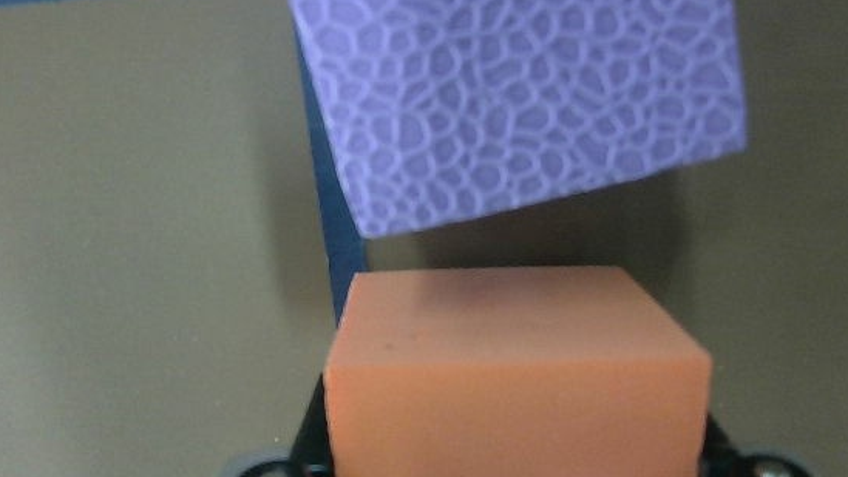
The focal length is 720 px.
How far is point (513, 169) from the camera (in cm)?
10.3
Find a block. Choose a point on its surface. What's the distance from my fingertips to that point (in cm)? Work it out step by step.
Where the fingertips would meet: pixel (500, 402), depth ≈ 15.9 cm
Block: pixel (516, 411), depth ≈ 11.5 cm
Forward = object depth − fingertip depth = 11.5 − 15.9 = -4.4 cm
Right of the fingertips ≈ -0.1 cm
Down from the fingertips ≈ -0.9 cm
Distance = √(forward² + right² + down²) = √((-4.4)² + (-0.1)² + (-0.9)²) = 4.5 cm
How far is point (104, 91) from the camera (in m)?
0.164
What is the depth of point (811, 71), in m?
0.162
